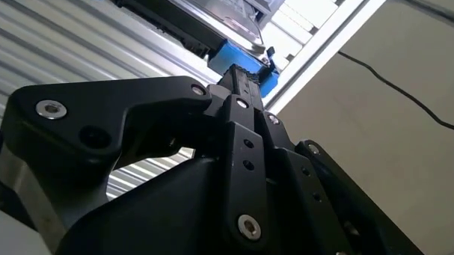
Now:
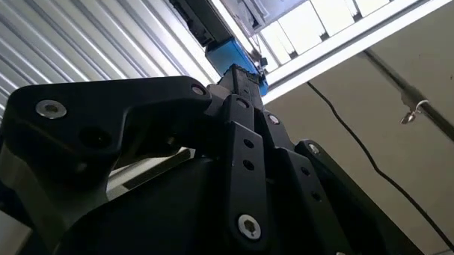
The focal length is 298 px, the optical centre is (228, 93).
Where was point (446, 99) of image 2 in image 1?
out of view
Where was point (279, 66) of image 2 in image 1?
[302, 46]
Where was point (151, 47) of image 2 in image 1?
[176, 69]
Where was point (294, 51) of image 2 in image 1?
[313, 26]
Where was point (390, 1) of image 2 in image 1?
out of view
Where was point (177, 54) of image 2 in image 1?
[201, 67]
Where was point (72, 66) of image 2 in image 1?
hidden
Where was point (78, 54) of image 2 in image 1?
hidden
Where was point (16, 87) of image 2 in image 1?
hidden
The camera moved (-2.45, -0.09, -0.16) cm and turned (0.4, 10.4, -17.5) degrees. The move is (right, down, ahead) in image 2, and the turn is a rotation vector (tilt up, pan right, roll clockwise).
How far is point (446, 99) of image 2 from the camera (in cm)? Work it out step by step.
In image 1: out of view, so can't triangulate
Depth by eye ~ 121.8 cm
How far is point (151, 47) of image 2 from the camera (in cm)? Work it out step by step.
In image 1: (176, 69)
Lens distortion: small
Without the rotation = (176, 69) rotated by (-0.4, -10.4, 17.5) degrees = (129, 46)
Parallax in x = 129 - 151 = -22 px
Pixels from centre = 129 - 228 = -99 px
Depth = (focal length * move right - pixels from centre * move ahead) / parallax = (298 * (-2.45) - (-99) * (-0.16)) / (-22) = (-730.1 - 15.84) / (-22) = -745.94 / (-22) = 33.9 cm
